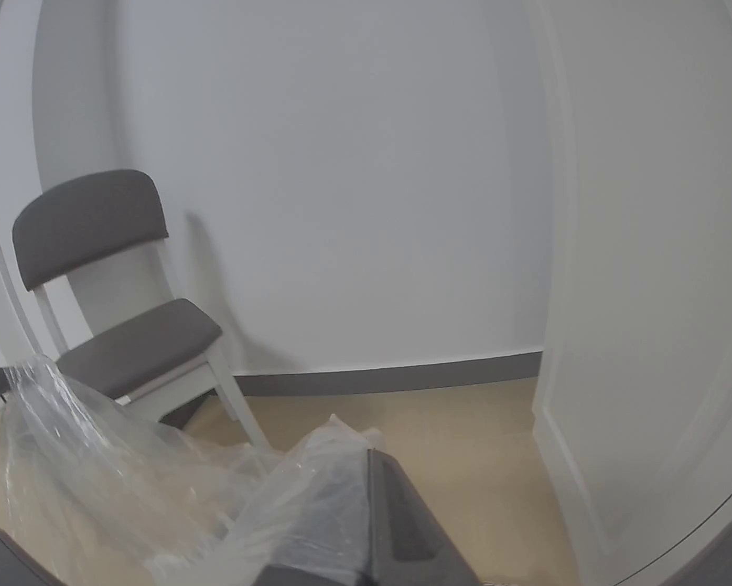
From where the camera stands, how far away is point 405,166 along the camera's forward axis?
57.8cm

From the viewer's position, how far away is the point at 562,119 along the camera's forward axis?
0.287 metres

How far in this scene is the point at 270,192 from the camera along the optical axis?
0.630 m

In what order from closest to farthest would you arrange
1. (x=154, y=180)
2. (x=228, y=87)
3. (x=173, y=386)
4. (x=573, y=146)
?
(x=573, y=146) < (x=173, y=386) < (x=228, y=87) < (x=154, y=180)

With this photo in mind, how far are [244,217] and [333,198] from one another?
0.798 feet

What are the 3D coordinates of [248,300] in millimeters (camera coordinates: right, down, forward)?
(-340, 18, 744)

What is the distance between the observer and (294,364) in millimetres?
805

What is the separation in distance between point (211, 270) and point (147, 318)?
0.882ft

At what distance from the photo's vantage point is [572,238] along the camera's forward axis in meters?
0.331

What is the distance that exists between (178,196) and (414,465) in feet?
3.077

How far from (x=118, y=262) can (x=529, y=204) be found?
3.668ft

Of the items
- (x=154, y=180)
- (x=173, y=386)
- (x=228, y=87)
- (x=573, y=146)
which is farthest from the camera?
(x=154, y=180)

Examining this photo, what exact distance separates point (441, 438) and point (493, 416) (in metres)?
0.154

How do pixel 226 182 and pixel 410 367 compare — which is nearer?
pixel 226 182

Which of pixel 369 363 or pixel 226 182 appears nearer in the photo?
pixel 226 182

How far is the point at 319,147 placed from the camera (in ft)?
1.907

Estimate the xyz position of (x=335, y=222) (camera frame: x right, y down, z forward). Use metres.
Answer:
(-0.073, -0.169, 0.641)

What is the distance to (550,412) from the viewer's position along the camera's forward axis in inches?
16.90

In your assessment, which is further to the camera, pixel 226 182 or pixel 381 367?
pixel 381 367

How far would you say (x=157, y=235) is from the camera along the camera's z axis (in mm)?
563

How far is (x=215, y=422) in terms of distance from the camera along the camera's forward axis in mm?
770

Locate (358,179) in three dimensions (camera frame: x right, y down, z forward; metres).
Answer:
(-0.017, -0.260, 0.599)

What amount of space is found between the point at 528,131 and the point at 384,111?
32.6 centimetres
